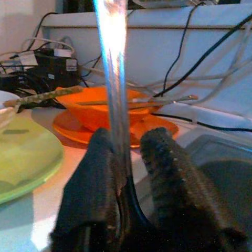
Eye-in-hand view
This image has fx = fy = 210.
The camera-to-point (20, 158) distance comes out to 25.0 cm.
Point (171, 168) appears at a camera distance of 6.8 cm.
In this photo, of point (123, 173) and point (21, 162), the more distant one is point (21, 162).
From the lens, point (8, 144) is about 28.0 cm away.
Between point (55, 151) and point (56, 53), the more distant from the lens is point (56, 53).
